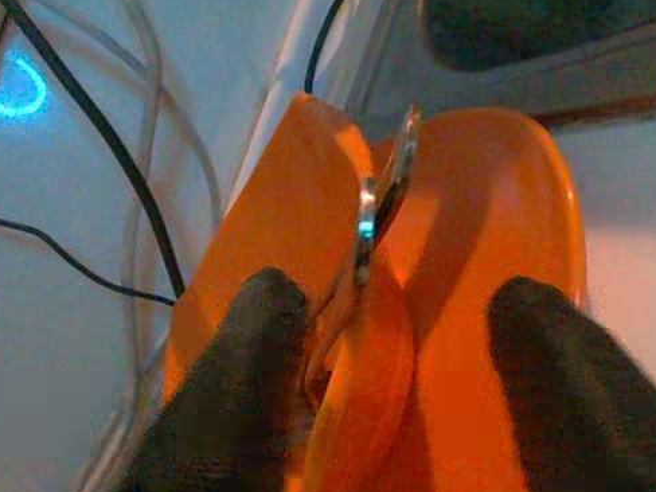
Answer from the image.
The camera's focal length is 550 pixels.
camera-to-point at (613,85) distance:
16.7cm
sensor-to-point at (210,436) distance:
6.2cm
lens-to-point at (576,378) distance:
6.9cm
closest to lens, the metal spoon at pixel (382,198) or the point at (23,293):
the metal spoon at pixel (382,198)
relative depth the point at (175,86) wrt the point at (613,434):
30.0cm
